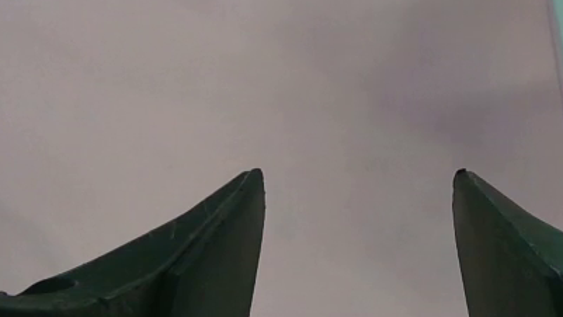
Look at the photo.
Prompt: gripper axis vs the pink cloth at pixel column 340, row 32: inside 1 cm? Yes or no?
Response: no

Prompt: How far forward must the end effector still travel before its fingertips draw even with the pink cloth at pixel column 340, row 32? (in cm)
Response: 8.8

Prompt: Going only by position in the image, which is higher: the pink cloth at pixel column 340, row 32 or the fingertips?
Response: the pink cloth at pixel column 340, row 32

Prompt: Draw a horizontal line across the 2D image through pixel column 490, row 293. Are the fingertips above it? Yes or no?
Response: yes

